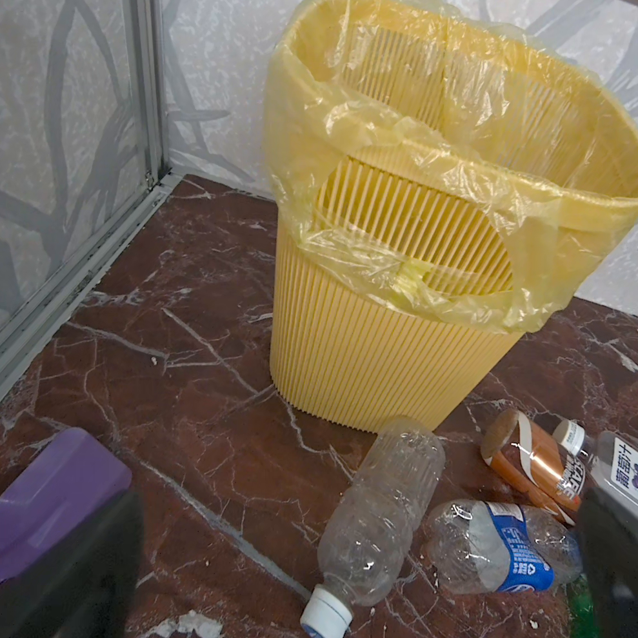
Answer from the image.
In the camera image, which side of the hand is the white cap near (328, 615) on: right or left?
Left.
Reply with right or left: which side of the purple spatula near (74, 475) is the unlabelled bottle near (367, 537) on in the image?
Right.
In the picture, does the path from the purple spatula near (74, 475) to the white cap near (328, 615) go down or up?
Down.
